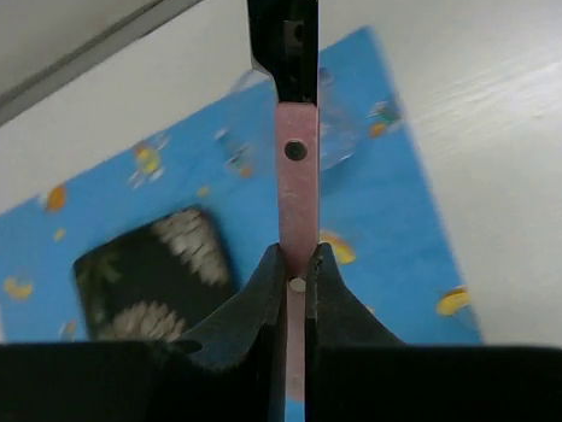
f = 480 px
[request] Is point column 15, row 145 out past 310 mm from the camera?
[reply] Yes.
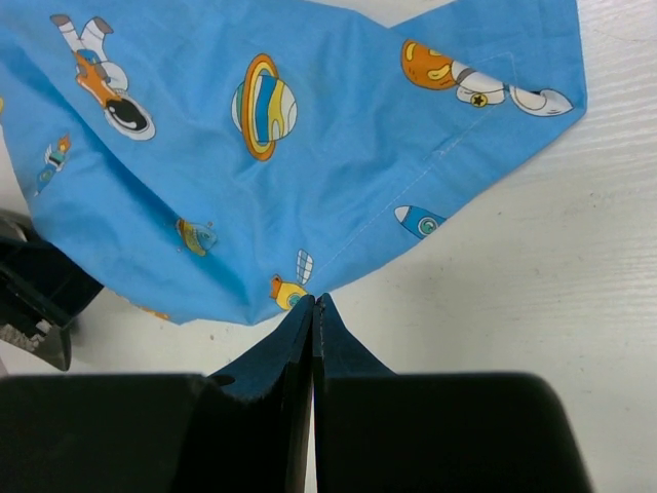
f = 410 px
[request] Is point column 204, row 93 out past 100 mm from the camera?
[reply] Yes.
